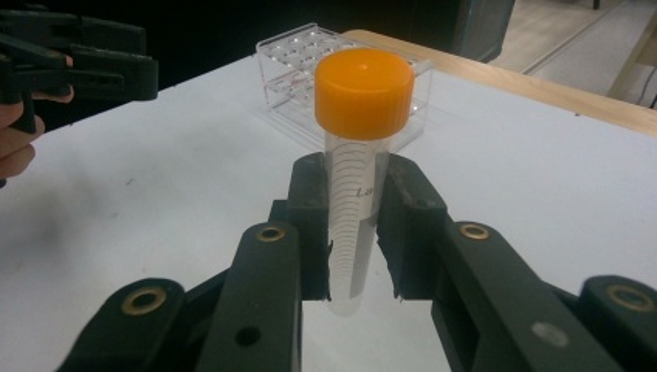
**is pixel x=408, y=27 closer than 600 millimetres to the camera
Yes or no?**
No.

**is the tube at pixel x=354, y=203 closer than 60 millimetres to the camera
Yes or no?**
No.

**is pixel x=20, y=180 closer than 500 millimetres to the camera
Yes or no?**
Yes.

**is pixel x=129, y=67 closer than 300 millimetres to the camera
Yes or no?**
Yes.

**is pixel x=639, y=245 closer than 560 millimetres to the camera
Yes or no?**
Yes.

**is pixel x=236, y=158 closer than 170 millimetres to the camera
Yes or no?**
No.

